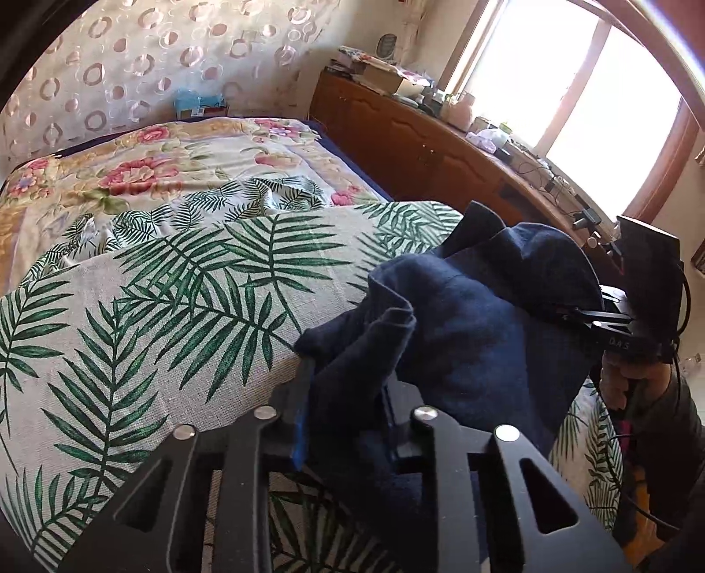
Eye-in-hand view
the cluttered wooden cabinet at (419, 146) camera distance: 120 cm.
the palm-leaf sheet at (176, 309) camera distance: 13 cm.
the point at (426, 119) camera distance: 111 cm.
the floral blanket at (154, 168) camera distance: 60 cm.
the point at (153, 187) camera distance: 55 cm.
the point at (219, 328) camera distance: 13 cm.
